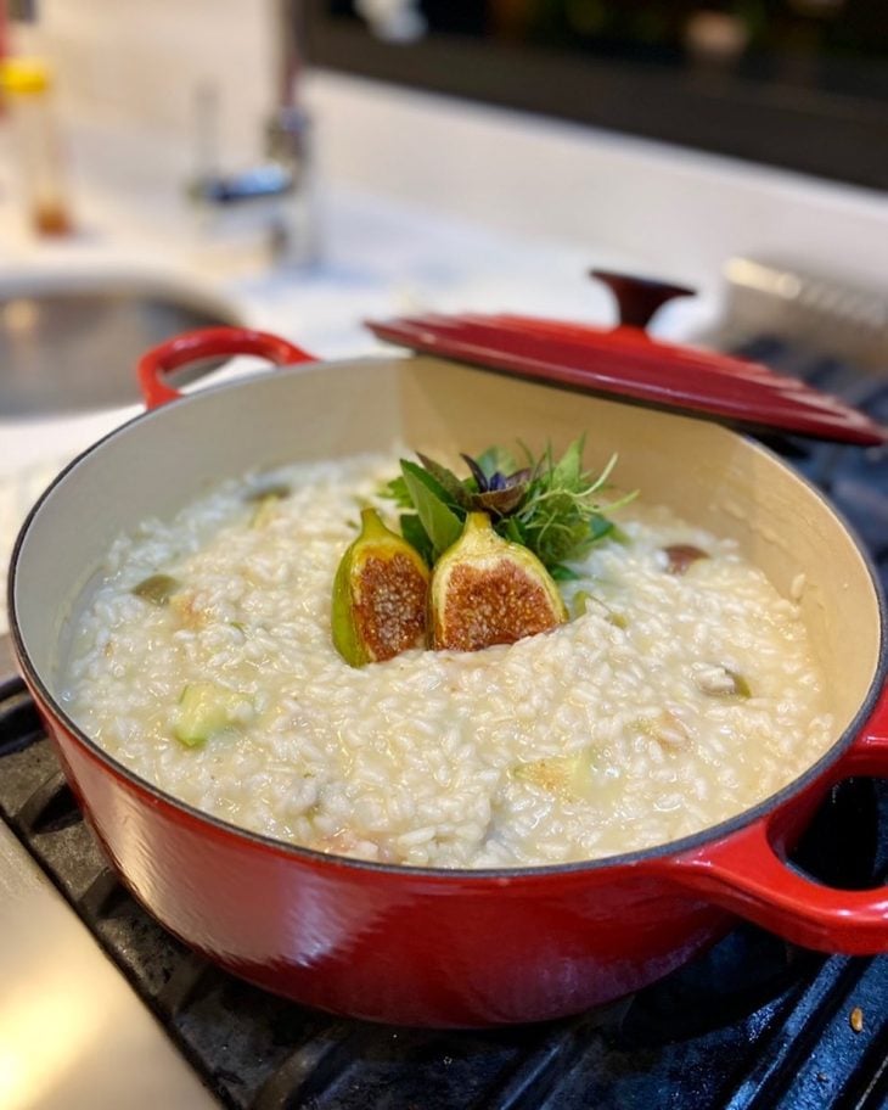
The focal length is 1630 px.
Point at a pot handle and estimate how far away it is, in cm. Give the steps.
Location: (208, 351)
Endpoints: (136, 371), (301, 347)
Size in pixels = sqrt((301 - 136)**2 + (371 - 347)**2) = 167 px
Actual size ~ 7.0 cm
Depth = focal length * actual size / size in pixels = 1630 * 7.0 / 167 = 68.3 cm
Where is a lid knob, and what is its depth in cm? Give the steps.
Location: (639, 296)
Endpoints: (589, 275), (692, 296)
Size in pixels = sqrt((692 - 589)**2 + (296 - 275)**2) = 105 px
Actual size ~ 4.8 cm
Depth = focal length * actual size / size in pixels = 1630 * 4.8 / 105 = 74.5 cm
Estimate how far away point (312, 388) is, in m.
0.707
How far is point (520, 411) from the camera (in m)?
0.716
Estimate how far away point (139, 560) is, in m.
0.658
